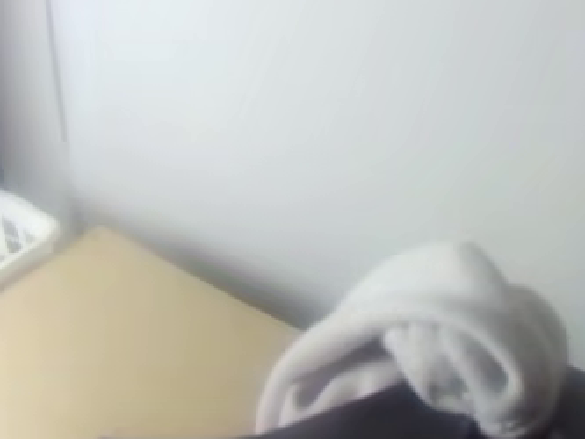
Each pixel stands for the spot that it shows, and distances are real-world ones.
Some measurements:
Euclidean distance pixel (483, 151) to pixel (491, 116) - 1.5 inches
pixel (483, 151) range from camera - 21.7 inches
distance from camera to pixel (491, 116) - 20.9 inches
